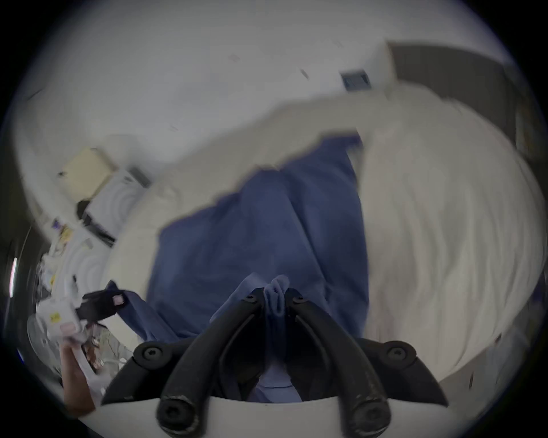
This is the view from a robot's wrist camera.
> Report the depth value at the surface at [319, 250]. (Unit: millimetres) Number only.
204
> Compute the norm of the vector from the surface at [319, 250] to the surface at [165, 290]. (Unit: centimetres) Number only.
32.6
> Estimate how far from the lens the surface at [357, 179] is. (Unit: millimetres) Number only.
264
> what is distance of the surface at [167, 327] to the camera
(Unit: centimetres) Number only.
20.6
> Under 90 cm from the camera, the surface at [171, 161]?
no
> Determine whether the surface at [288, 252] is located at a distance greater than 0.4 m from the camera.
no
